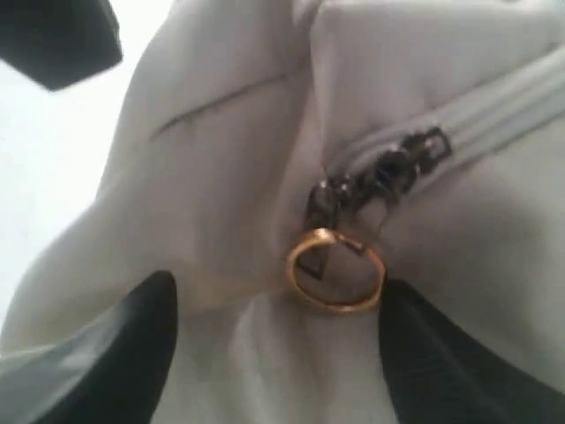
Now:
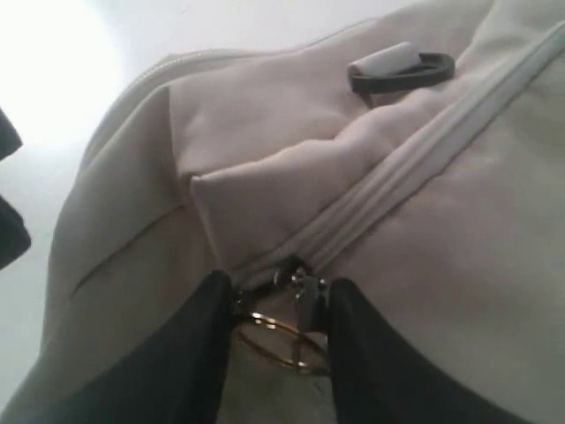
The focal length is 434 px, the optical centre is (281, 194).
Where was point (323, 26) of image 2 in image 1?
out of view
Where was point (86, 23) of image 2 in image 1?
out of view
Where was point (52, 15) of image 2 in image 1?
out of view
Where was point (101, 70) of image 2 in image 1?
out of view
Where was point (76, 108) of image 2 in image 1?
out of view
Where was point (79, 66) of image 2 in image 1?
out of view
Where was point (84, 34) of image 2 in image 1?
out of view
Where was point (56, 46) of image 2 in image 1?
out of view
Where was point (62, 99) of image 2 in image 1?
out of view
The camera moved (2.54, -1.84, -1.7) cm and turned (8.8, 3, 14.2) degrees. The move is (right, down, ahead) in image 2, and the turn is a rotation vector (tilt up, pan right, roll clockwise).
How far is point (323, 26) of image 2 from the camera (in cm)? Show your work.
Match in image 1: out of view, so can't triangulate
Depth by eye ≈ 44.8 cm
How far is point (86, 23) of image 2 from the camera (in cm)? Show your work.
Match in image 1: out of view, so can't triangulate
Depth by eye ≈ 47.3 cm
